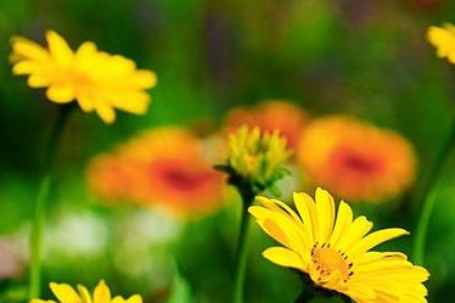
- The flower stem located at (419, 259) is how far from the camera?
- 62.8 cm
- Estimate the distance between the camera and the flower center disc located at (329, 267).
- 48.2 cm
- Is the yellow flower head located at (343, 254) less than 60 cm out from the lens? Yes or no?
- yes
- Compute the depth of point (50, 61) in camera coordinates.
- 60.7 cm
- Depth to point (65, 78), please.
- 59.8 cm
- Could you work out the distance between the yellow flower head located at (343, 254) and the flower center disc located at (329, 267)?
- 1.0 cm
- Which is the more distant of point (96, 88) and point (380, 301)?
- point (96, 88)
